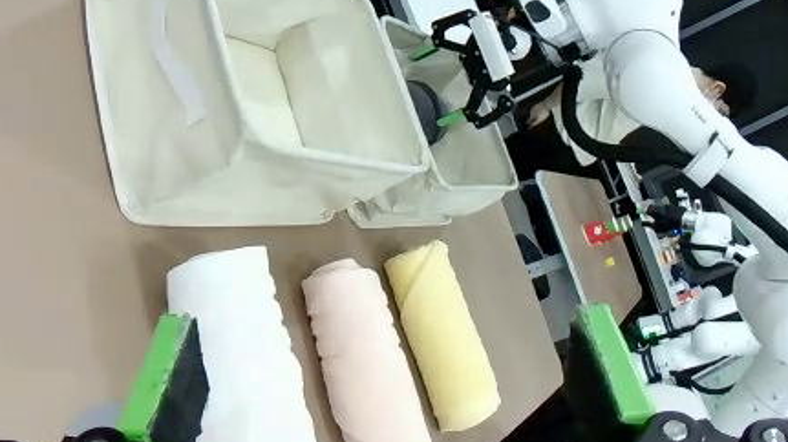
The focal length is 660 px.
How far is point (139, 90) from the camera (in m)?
0.474
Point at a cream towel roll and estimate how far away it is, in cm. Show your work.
Pixel: (372, 389)
Opposite edges: (327, 389), (407, 364)
Size in pixels = √((407 − 327)² + (389 − 364)²) = 84 px
Physical size ≈ 7.4 cm
Depth = focal length × physical size ÷ size in pixels = 660 × 7.4 ÷ 84 = 58.1 cm
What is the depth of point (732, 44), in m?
3.511
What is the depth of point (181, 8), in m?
0.461
